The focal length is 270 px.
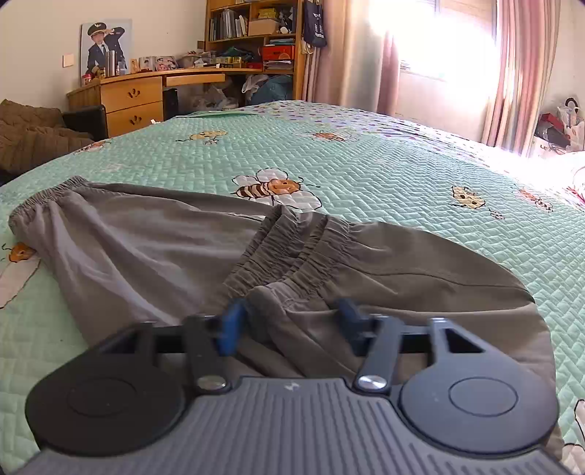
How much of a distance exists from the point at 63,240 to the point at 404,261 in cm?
28.4

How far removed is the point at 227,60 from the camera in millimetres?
1841

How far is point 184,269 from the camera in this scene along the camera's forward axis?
193 millimetres

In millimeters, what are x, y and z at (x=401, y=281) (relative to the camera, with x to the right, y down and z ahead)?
(71, 28, 168)

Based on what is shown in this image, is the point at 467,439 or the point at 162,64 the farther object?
the point at 162,64

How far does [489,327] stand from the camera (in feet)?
0.380

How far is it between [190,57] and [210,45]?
0.382 metres

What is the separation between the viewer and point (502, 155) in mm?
967

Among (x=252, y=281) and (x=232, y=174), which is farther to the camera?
(x=232, y=174)

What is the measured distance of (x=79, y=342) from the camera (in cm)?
13.4

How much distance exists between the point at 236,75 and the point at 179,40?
2.057 feet

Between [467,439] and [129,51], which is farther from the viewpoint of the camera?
[129,51]

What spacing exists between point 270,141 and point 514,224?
506 millimetres

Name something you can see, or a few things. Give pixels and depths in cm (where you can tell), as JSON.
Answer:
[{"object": "elastic waistband", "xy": [44, 196]}, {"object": "wooden desk", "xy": [135, 99], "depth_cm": 115.2}, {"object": "grey-brown trousers", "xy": [146, 241], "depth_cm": 21.7}, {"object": "green quilted bedspread", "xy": [366, 164], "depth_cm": 48.5}, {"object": "curtained window", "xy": [439, 40]}]

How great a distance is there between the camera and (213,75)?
1591mm

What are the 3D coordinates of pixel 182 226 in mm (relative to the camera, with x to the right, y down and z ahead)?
(-104, -11, 243)

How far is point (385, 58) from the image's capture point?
1781mm

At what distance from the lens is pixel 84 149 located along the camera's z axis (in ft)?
1.741
